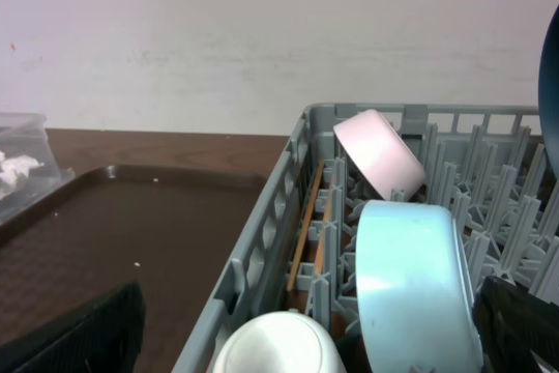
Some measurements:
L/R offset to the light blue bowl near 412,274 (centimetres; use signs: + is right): +5.3
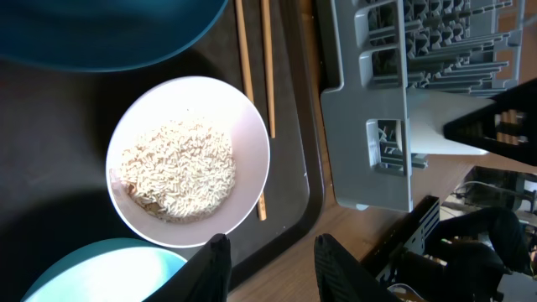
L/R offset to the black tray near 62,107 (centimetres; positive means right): -13.4
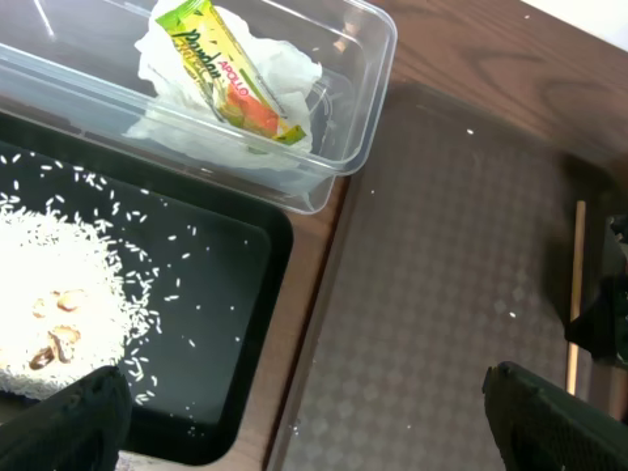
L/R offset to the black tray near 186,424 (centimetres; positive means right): -8.7
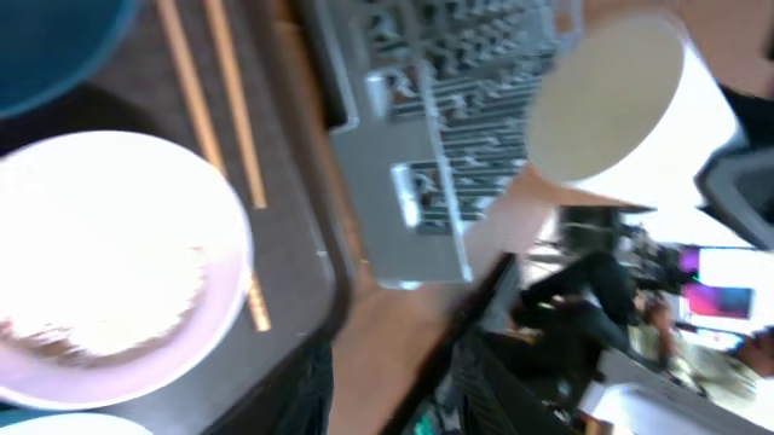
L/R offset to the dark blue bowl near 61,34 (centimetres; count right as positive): -14.0
